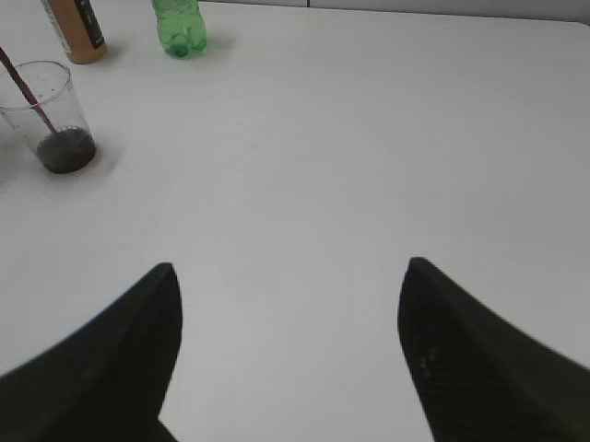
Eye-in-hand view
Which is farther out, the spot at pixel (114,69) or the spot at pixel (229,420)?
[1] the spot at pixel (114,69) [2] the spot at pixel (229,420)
[1] the spot at pixel (114,69)
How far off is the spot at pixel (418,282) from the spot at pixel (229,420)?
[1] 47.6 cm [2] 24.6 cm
[2] 24.6 cm
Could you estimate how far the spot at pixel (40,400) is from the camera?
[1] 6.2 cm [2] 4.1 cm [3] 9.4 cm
[1] 6.2 cm
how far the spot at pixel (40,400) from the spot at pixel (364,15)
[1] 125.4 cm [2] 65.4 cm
[2] 65.4 cm
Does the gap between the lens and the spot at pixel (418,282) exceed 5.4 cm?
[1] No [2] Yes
[2] Yes
